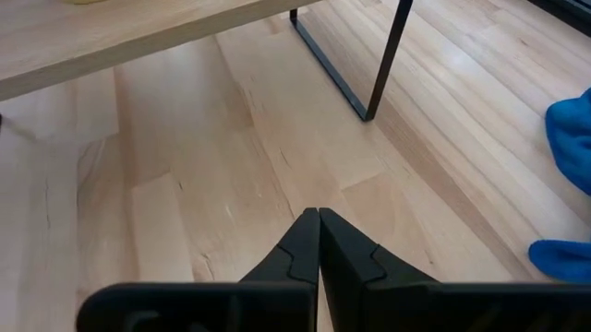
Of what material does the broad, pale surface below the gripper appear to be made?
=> Wood
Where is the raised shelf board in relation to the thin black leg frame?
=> The raised shelf board is on top of the thin black leg frame.
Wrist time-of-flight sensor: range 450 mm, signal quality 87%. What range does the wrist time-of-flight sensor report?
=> The wrist time-of-flight sensor reports a range of 450 mm.
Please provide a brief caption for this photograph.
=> Robot gripper above a bare tabletop
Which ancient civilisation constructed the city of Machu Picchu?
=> Machu Picchu was constructed by the Inca civilisation.
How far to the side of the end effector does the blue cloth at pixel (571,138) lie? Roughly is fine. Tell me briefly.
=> For the blue cloth at pixel (571,138): 228 mm right.
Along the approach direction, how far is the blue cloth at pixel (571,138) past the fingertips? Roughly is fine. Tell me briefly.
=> 153 mm from the fingertips.
